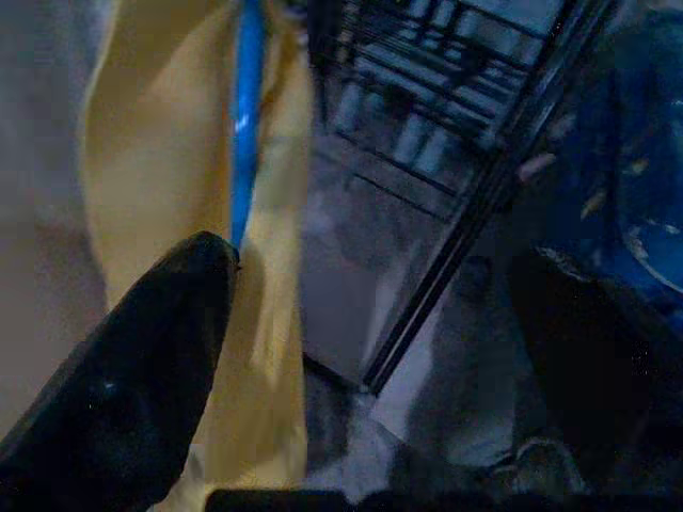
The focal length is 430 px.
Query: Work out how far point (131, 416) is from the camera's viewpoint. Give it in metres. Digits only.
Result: 0.061
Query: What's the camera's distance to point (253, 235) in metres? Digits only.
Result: 0.108
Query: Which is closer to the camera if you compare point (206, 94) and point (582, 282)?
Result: point (582, 282)
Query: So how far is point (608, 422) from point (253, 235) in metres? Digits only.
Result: 0.083
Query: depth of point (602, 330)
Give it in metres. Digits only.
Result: 0.072
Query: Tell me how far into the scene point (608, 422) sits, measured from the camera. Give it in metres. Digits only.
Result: 0.069
